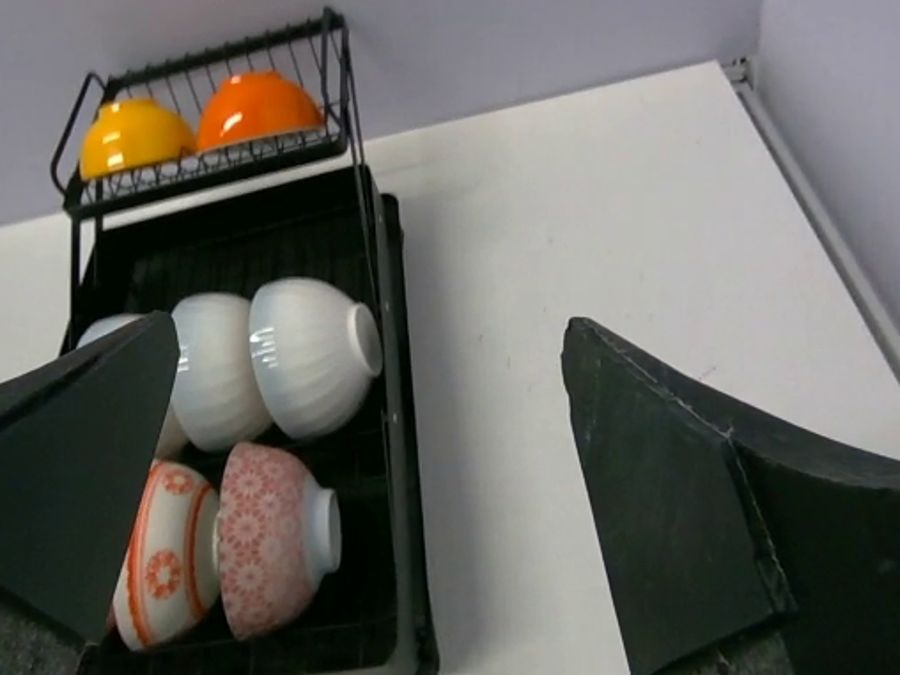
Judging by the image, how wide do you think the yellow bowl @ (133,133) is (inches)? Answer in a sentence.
The span of the yellow bowl @ (133,133) from edge to edge is 3.5 in.
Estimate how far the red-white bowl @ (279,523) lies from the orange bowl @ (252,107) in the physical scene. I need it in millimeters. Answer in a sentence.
As the crow flies, the orange bowl @ (252,107) to the red-white bowl @ (279,523) is 333 mm.
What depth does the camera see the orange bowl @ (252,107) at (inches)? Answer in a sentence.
The z-distance from the camera to the orange bowl @ (252,107) is 22.8 in.
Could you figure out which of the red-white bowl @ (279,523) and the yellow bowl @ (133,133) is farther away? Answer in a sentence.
Of the red-white bowl @ (279,523) and the yellow bowl @ (133,133), the one sitting further away is the yellow bowl.
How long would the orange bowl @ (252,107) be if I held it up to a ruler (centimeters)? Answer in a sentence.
Taking its longest dimension, the orange bowl @ (252,107) measures about 9.1 cm.
